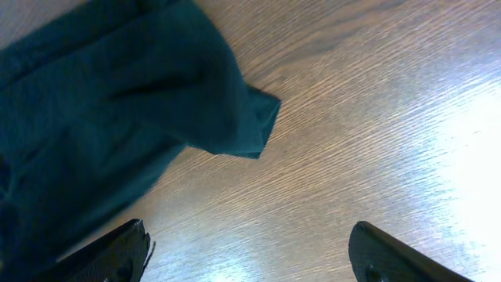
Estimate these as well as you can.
What is the two-direction offset between the gripper axis and the fabric located at [124, 88]? I need it in cm. Round it. Answer in a sentence.
Answer: Go 12 centimeters to the left and 1 centimeter up.
Estimate how much forward motion is left before the fingertips draw even with the fabric located at [124, 88]. I need it in cm. Round it. Tell me briefly.
Answer: 17 centimeters from the fingertips.
